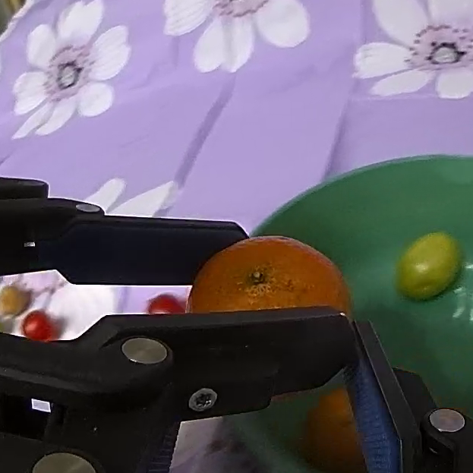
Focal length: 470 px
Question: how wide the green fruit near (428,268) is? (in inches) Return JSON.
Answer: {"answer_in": 1.8}

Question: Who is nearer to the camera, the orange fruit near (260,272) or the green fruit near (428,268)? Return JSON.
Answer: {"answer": "orange fruit"}

